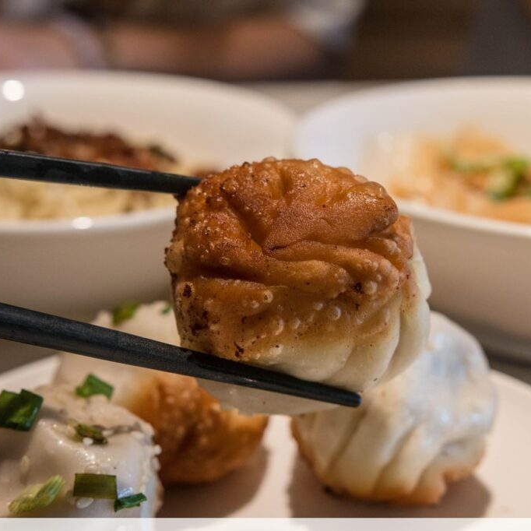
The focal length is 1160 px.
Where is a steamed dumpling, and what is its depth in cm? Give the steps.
Pixel: (297, 278)
Endpoints: (176, 223), (424, 335)
Size in the image = sqrt((424 - 176)^2 + (335 - 223)^2) = 272 px
Physical size ≈ 5.1 cm
Depth = focal length * physical size / size in the image = 1160 * 5.1 / 272 = 21.8 cm
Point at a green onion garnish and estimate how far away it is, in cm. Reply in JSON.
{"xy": [15, 409], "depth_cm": 23.5}
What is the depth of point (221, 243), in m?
0.21
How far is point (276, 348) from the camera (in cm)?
21.3
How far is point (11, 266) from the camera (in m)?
0.34
